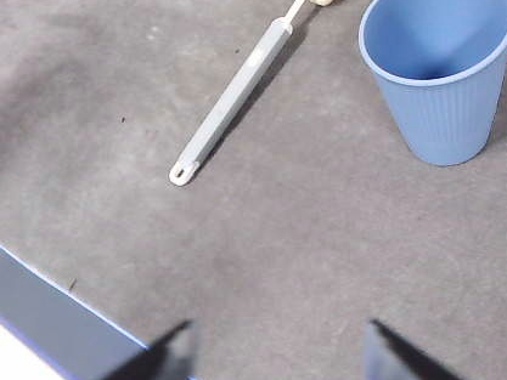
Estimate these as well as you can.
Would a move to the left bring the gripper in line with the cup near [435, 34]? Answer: no
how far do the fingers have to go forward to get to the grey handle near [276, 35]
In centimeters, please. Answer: 36.8 cm along the approach axis.
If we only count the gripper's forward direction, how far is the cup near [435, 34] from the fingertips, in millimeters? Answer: About 254 mm, forward only.
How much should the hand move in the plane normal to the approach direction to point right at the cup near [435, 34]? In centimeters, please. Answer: It's 9.8 cm to the right and 6.1 cm up in the gripper's frame.
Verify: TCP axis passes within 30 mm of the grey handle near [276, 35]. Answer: no
